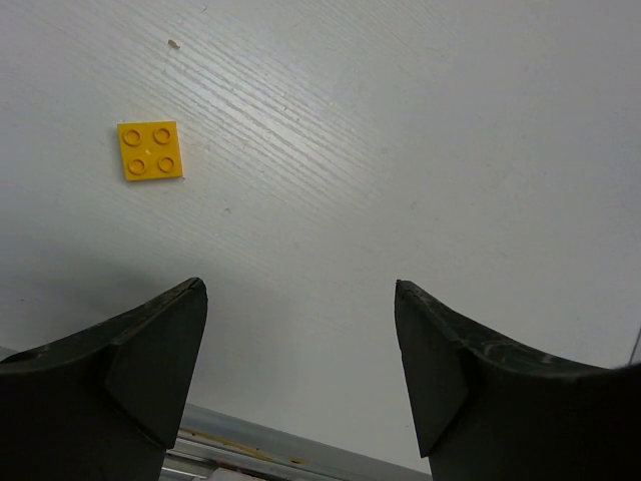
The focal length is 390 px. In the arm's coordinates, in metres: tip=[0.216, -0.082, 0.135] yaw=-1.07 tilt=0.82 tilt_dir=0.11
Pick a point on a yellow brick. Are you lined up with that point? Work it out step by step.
Yellow brick: pixel (150, 149)
Going straight down, the gripper lands at: (236, 244)
Offset right in the image ~ -0.051 m
Offset up in the image ~ 0.060 m
Image right, in the arm's axes = (cos(yaw), sin(yaw)) = (cos(-1.07), sin(-1.07)) = (0.480, -0.877)
Image up, in the arm's axes = (-sin(yaw), cos(yaw)) = (0.877, 0.480)
Move = offset right * image right + offset up * image up = -0.051 * (0.480, -0.877) + 0.060 * (0.877, 0.480) = (0.028, 0.074) m
New position = tip + move = (0.216, -0.082) + (0.028, 0.074) = (0.244, -0.008) m
Length of the move = sqrt(0.028**2 + 0.074**2) = 0.079 m
Lined up (within 0.02 m)? 0.079 >= 0.02, so no
